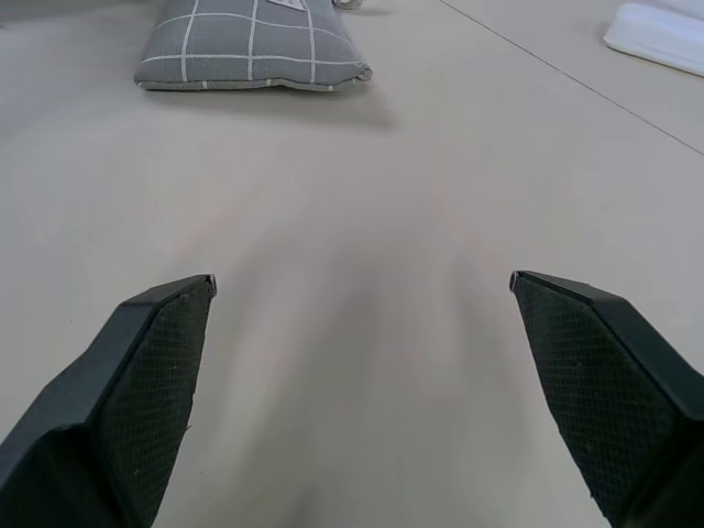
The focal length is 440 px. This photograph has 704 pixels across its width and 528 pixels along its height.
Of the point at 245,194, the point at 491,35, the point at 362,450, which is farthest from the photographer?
the point at 491,35

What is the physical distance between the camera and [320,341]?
5.50 inches

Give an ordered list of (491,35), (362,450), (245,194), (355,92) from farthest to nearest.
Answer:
(491,35) → (355,92) → (245,194) → (362,450)

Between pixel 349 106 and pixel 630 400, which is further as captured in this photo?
pixel 349 106

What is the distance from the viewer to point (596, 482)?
6.9cm

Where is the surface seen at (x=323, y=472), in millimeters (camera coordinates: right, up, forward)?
(-6, -56, 116)

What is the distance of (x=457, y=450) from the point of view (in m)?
0.12

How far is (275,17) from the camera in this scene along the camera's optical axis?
0.23 m

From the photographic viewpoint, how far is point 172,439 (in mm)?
75

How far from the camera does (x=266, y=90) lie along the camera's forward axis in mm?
241

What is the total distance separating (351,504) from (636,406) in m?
0.08

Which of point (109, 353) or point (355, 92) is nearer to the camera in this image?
point (109, 353)

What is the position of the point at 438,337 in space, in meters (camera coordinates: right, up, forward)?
(0.031, -0.025, 0.147)

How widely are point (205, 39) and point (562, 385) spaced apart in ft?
0.73

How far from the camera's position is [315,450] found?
119 mm

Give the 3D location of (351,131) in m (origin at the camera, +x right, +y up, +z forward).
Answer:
(0.003, 0.069, 0.227)

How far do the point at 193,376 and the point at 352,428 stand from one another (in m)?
0.05

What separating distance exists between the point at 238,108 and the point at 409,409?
17.5 centimetres

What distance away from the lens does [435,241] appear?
178 mm

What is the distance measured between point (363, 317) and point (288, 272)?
0.104 ft

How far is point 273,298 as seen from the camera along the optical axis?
148 millimetres

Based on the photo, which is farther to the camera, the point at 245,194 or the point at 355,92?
the point at 355,92

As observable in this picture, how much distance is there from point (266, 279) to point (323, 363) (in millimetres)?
38
